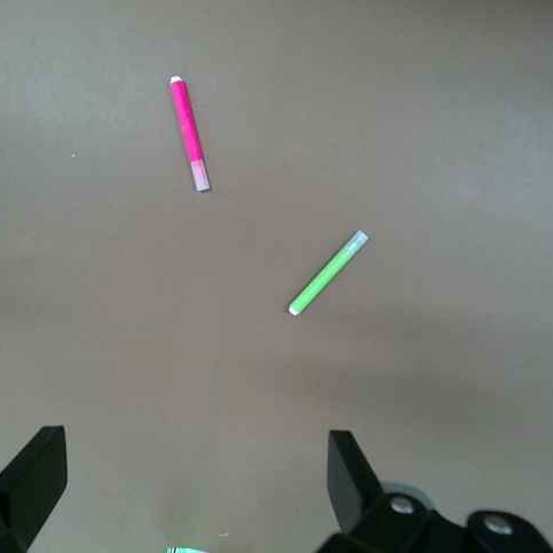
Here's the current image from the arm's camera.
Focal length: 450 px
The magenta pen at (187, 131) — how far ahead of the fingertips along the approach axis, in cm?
About 38.6 centimeters
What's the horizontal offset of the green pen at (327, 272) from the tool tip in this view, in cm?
Right 13.3 centimeters
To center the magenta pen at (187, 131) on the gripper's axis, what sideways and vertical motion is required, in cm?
Left 3.7 centimeters, up 18.9 centimeters
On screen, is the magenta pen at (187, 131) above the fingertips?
Yes
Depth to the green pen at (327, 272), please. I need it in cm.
About 54.8 centimeters
